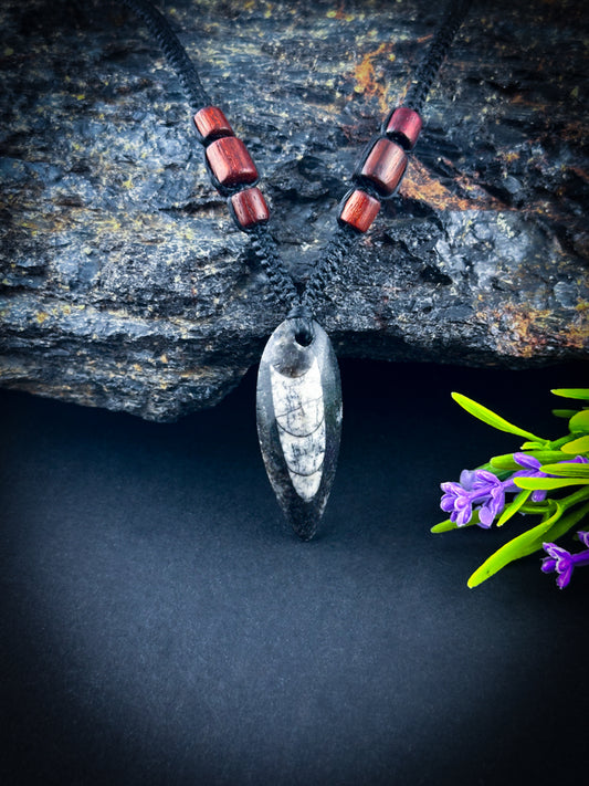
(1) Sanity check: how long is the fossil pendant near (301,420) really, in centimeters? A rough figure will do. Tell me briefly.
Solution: Measured end to end, the fossil pendant near (301,420) is approximately 5 cm.
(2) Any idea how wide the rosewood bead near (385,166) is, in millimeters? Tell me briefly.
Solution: From the image, the width of the rosewood bead near (385,166) is estimated at 9 mm.
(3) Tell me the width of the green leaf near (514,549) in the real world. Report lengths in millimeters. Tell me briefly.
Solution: To grasp the green leaf near (514,549), the gripper must open about 4 mm.
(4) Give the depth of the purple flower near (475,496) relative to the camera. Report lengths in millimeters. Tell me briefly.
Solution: The estimated depth of the purple flower near (475,496) from the camera is 184 mm.
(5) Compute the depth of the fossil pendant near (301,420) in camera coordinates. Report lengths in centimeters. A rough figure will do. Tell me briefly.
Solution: The fossil pendant near (301,420) is at a depth of 19 cm.
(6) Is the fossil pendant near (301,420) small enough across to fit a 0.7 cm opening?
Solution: nope
